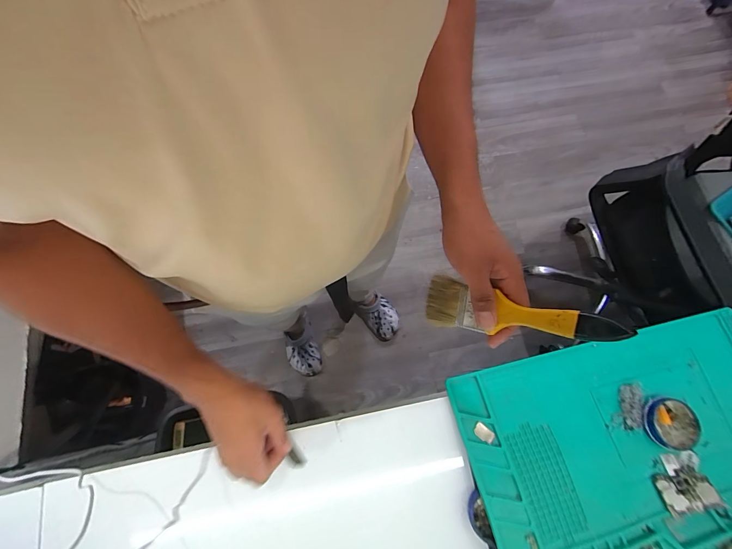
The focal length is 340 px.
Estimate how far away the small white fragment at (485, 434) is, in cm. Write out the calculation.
Edge pixels: (475, 425), (494, 441)
Real size across the line of sight ≈ 3.3 cm
Apparent size = √((494 − 475)² + (441 − 425)²) = 25 px
Depth = focal length × real size / apparent size = 340 × 3.3 / 25 = 44.9 cm
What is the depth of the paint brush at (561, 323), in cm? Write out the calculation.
Edge pixels: (428, 287), (630, 337)
Real size across the line of sight ≈ 21.0 cm
Apparent size = √((630 − 428)² + (337 − 287)²) = 208 px
Depth = focal length × real size / apparent size = 340 × 21.0 / 208 = 34.3 cm
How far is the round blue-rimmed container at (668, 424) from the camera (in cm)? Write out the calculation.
Edge pixels: (643, 424), (700, 424)
Real size across the line of sight ≈ 7.7 cm
Apparent size = 700 − 643 = 57 px
Depth = focal length × real size / apparent size = 340 × 7.7 / 57 = 45.9 cm
